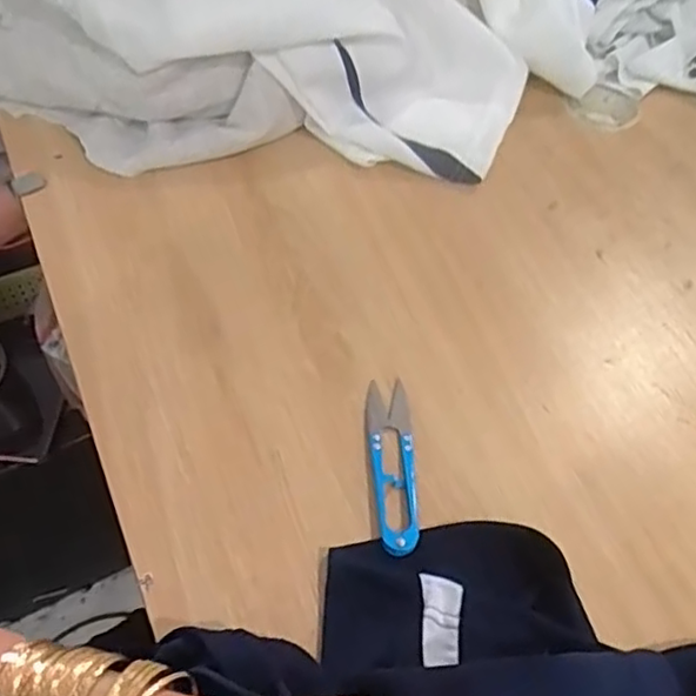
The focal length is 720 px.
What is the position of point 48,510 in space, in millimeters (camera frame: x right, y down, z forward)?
(-350, 193, 821)

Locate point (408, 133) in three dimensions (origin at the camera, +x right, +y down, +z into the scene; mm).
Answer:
(50, -178, 615)

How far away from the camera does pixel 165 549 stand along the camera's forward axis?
0.418 m

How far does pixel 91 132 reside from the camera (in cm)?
63.0

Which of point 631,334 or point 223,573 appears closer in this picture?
point 223,573

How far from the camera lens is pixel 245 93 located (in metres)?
0.589

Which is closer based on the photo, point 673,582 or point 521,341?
point 673,582

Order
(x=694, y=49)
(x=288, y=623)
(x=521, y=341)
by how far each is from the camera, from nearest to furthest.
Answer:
(x=288, y=623) < (x=521, y=341) < (x=694, y=49)

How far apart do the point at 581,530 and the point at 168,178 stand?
1.367 ft

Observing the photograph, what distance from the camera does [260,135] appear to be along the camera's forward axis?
1.977ft

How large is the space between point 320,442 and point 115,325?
171 mm

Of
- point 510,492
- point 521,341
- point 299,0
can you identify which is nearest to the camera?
point 510,492

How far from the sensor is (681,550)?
1.429ft

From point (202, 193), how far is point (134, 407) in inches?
7.85

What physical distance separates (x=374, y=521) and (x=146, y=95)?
385 millimetres

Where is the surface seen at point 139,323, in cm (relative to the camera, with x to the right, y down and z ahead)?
(-14.8, -1.5, 50.6)

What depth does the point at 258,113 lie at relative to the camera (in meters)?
0.589

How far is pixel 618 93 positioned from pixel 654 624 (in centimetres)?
46.5

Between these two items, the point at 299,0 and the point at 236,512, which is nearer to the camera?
the point at 236,512

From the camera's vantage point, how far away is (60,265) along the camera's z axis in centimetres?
53.2

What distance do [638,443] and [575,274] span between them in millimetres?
142

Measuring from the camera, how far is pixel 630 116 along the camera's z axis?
645 mm

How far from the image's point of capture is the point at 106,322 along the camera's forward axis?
50.3 cm
